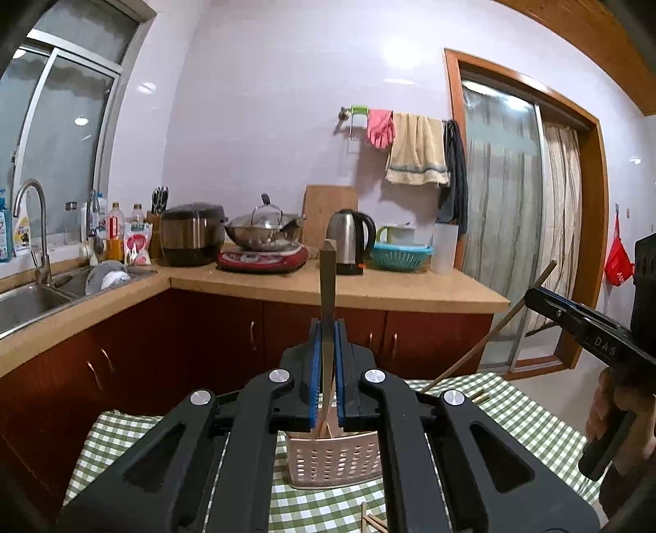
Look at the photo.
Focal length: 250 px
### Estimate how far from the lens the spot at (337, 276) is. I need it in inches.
35.0 in.

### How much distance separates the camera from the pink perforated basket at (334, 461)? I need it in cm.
About 26.7 cm from the camera.

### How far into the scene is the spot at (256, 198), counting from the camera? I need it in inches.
Approximately 49.1 in.

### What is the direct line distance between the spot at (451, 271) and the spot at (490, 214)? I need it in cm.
About 76.3 cm apart.

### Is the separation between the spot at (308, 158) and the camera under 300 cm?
yes

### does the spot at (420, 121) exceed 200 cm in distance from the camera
no

